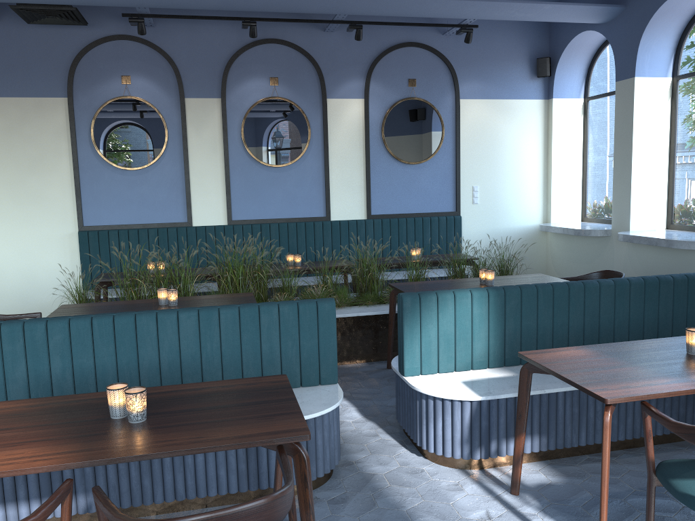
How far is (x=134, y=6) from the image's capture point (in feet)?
19.2

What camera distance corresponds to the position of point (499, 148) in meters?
8.13

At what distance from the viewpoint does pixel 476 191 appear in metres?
8.13

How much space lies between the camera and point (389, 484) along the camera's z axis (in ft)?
10.6

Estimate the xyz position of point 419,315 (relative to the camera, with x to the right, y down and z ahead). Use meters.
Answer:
(0.43, 0.32, 3.58)

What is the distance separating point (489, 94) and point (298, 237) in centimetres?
318

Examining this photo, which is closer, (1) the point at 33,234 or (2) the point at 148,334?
(2) the point at 148,334

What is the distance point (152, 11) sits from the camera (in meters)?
6.98

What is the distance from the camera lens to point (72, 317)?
318 centimetres

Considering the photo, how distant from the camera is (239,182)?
7.43 metres

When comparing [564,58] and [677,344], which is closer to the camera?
[677,344]

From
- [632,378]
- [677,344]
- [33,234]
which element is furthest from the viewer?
[33,234]

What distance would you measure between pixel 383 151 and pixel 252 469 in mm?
5436

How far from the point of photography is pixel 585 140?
8237 mm

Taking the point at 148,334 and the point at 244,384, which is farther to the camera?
the point at 148,334

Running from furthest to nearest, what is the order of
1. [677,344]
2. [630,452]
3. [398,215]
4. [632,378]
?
[398,215], [630,452], [677,344], [632,378]

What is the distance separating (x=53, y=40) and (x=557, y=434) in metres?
6.61

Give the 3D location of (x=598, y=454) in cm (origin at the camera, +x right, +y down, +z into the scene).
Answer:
(147, 114, 353)

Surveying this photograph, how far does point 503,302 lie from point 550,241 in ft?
16.5

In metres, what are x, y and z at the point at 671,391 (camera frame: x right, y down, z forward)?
(1.29, 0.52, 2.40)

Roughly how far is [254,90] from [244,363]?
4794 mm

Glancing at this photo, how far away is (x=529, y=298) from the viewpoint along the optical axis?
12.2ft

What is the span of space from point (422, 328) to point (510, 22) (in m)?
5.88
